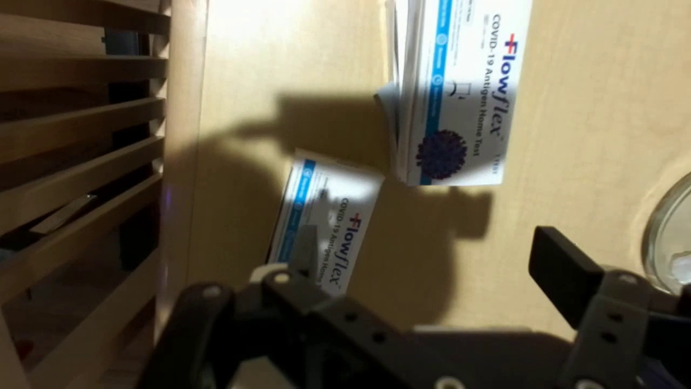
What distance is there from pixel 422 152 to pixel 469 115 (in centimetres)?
3.5

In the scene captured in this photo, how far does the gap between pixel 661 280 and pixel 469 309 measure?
178 mm

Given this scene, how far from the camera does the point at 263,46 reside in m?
0.27

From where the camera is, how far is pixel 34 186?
287mm

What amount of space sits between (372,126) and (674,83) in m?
0.24

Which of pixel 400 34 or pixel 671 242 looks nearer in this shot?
pixel 400 34

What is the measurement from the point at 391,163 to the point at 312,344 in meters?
0.21

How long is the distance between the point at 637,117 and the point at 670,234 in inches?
4.42

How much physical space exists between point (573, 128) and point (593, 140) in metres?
0.02

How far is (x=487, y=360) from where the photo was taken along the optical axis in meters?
0.09

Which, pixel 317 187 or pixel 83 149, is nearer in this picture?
pixel 317 187

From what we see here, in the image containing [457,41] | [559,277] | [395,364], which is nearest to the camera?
[395,364]

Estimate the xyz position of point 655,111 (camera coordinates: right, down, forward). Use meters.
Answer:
(0.246, -0.069, 0.319)

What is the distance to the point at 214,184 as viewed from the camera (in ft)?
0.97

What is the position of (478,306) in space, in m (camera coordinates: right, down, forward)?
(0.118, 0.100, 0.364)

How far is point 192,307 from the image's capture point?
0.10 meters

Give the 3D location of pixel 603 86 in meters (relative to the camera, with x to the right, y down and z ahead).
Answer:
(0.197, -0.086, 0.308)

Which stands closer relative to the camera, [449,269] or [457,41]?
[457,41]

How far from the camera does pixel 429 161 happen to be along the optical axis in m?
0.24

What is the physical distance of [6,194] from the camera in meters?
0.26

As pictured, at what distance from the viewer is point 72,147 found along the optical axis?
0.35 metres

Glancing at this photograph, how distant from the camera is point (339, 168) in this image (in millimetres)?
282

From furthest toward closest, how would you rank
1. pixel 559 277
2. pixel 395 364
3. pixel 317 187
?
pixel 317 187 > pixel 559 277 > pixel 395 364
